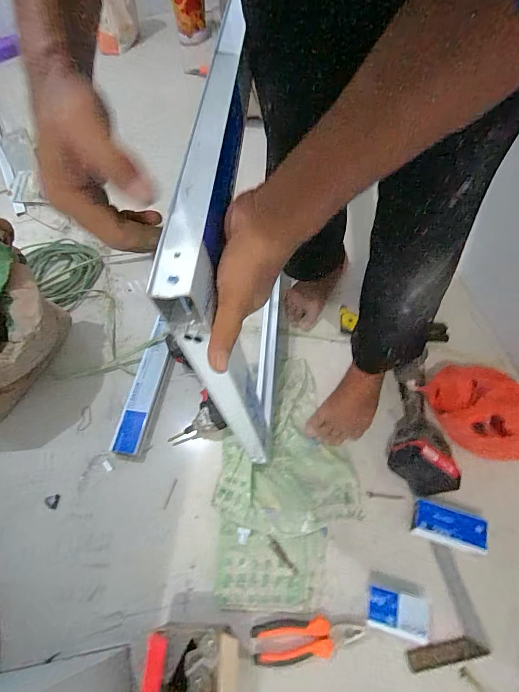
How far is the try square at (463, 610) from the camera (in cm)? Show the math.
Edges: (435, 542), (435, 669)
True span parallel to the image plane ≈ 21.5 cm
Span in the image = 669 − 542 = 127 px
Focal length ≈ 360 px
Depth = focal length × true span ÷ span in the image = 360 × 21.5 ÷ 127 = 60.9 cm
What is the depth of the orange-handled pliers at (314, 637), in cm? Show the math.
Edges: (251, 647), (365, 627)
True span parallel to the image plane ≈ 19.2 cm
Span in the image = √((365 − 251)² + (647 − 627)²) = 116 px
Depth = focal length × true span ÷ span in the image = 360 × 19.2 ÷ 116 = 59.6 cm
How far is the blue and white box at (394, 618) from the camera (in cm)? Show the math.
Edges: (366, 608), (429, 622)
True span parallel to the image plane ≈ 10.6 cm
Span in the image = √((429 − 366)² + (622 − 608)²) = 65 px
Depth = focal length × true span ÷ span in the image = 360 × 10.6 ÷ 65 = 58.7 cm
